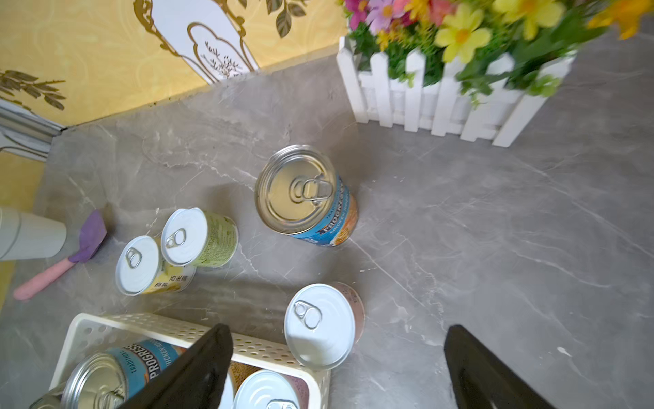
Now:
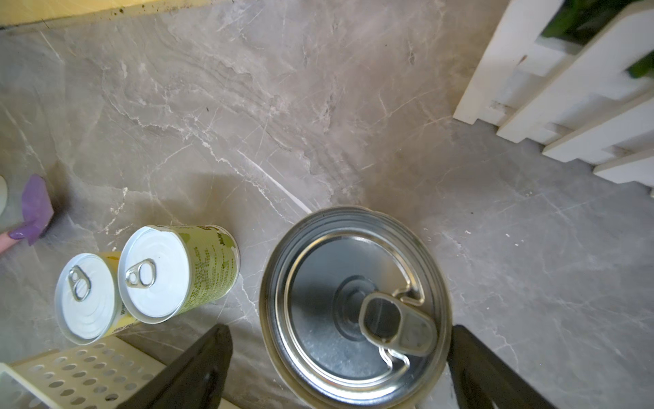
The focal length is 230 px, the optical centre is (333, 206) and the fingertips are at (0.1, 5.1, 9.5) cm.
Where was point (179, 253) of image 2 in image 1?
[200, 219]
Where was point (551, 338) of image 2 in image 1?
[429, 228]
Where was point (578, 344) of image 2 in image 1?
[443, 227]
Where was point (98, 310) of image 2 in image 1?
[146, 270]
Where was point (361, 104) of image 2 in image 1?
[306, 125]
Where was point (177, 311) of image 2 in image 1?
[199, 254]
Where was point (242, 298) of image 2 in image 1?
[241, 259]
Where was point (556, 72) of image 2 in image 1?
[375, 84]
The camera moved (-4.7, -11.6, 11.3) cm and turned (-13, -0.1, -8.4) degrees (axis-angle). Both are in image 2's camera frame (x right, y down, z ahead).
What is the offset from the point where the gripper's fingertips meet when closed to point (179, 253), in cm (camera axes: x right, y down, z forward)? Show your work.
In image 1: (200, 219)
Lens distortion: small
Corrected for the turn = (200, 219) rotated by (13, 0.1, 8.4) degrees = (201, 146)
Parallax in y = 146 - 253 = -107 px
Pixels from centre = 146 - 206 = -60 px
Depth = (focal length · move down - pixels from centre · move ahead) / parallax = (230 · (-11.6) - (-60) · 11.3) / (-107) = (-2668 - (-678)) / (-107) = -1990 / (-107) = 18.6 cm
Right of the camera ≈ -12.5 cm
Down from the camera ≈ 3.6 cm
Offset = (right, down, depth) - fingertips = (-12.5, 3.6, 18.6) - (0.1, 5.1, 9.5) = (-12.6, -1.5, 9.1) cm
Is that point where the fingertips would close? no
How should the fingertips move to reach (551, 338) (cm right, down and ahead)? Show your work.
In image 1: (429, 228)
Lens distortion: small
Corrected for the turn = (429, 228) rotated by (13, 0.1, 8.4) degrees = (429, 190)
Parallax in y = 190 - 338 = -148 px
Pixels from centre = 190 - 206 = -16 px
Depth = (focal length · move down - pixels from centre · move ahead) / parallax = (230 · (-11.6) - (-16) · 11.3) / (-148) = (-2668 - (-180.8)) / (-148) = -2487.2 / (-148) = 16.8 cm
Right of the camera ≈ 15.9 cm
Down from the camera ≈ 9.1 cm
Offset = (right, down, depth) - fingertips = (15.9, 9.1, 16.8) - (0.1, 5.1, 9.5) = (15.8, 4.0, 7.3) cm
Is that point where the fingertips would close? no
